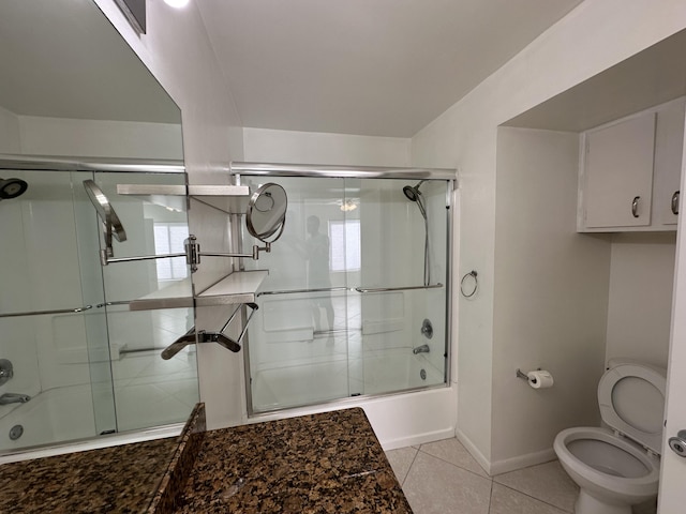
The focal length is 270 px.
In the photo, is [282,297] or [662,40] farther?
[282,297]

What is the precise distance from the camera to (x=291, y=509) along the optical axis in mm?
627

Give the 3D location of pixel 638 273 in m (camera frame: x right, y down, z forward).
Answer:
(1.81, 0.10, 1.62)

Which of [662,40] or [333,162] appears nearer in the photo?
[662,40]

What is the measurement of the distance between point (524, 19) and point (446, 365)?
2.10 m

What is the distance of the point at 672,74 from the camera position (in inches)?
41.7

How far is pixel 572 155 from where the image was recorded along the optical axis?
65.0 inches

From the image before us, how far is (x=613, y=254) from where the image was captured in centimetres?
174

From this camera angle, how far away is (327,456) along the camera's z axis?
2.57 feet

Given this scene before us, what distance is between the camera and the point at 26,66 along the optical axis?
380 mm

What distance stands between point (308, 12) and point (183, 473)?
171 centimetres

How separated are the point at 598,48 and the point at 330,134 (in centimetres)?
179

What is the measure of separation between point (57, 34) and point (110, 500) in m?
0.85

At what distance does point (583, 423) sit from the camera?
184 cm

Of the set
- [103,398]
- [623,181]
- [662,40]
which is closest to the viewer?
[103,398]

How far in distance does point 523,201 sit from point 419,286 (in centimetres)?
104

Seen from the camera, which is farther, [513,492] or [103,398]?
[513,492]

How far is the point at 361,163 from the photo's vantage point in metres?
2.53

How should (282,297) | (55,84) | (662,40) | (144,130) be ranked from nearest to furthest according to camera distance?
(55,84) → (144,130) → (662,40) → (282,297)

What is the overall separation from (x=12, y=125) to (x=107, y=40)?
34 centimetres

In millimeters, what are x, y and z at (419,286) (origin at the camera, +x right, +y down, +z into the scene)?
(680, 262, 2355)

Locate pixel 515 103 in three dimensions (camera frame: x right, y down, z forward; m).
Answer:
(0.92, -0.82, 1.42)

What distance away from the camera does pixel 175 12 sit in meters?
0.89
